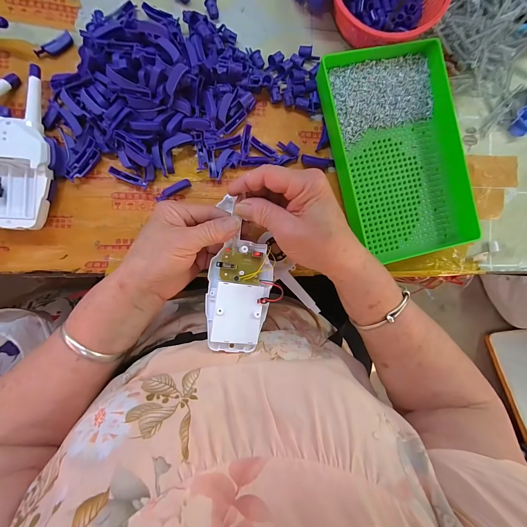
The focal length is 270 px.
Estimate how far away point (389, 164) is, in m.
0.31
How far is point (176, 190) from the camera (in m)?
0.30
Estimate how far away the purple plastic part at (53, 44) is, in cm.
29.7
